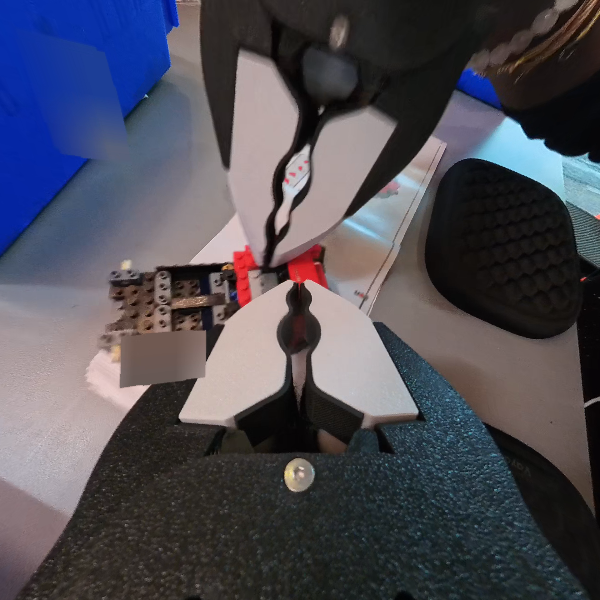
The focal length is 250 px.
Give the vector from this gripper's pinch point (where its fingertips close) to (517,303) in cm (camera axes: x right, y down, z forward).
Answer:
(16.2, 1.2, 4.2)

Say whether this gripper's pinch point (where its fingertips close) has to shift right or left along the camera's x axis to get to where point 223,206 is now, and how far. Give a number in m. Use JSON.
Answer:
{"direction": "left", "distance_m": 0.062}

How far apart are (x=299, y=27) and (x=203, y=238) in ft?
0.45

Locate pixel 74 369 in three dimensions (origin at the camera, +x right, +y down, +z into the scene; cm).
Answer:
(-12.5, 3.9, 14.0)

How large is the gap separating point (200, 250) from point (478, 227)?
226 mm

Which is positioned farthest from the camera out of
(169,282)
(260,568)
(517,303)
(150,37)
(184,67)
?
(184,67)

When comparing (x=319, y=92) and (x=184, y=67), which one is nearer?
(x=319, y=92)

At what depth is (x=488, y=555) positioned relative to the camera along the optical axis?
4.0 cm

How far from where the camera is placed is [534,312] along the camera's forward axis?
18.5 centimetres

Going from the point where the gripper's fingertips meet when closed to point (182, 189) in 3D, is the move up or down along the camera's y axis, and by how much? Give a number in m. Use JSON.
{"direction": "up", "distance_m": 0.081}

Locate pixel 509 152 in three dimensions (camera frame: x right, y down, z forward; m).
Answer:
(0.255, -0.179, 0.307)

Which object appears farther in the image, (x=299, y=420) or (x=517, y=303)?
(x=517, y=303)

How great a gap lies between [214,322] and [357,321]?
0.09 m

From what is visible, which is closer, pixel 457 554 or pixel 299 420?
pixel 457 554

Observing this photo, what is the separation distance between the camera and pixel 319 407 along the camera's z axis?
2.81 inches

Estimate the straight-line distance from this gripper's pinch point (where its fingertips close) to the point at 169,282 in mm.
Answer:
80

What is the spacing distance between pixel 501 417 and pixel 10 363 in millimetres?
295

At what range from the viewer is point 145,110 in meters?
0.24

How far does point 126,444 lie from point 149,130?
10.62 inches

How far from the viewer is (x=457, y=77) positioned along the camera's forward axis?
8.6cm

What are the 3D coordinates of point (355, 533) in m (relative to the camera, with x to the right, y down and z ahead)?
(0.009, 0.039, 0.042)

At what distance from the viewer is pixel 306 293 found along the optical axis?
116mm

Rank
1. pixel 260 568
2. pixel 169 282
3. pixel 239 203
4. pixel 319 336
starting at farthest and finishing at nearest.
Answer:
1. pixel 169 282
2. pixel 239 203
3. pixel 319 336
4. pixel 260 568

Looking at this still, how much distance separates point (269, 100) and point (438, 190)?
21.1cm

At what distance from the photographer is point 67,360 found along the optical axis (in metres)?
0.14

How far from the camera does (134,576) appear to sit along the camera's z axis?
39 millimetres

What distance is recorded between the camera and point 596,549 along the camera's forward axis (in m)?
0.12
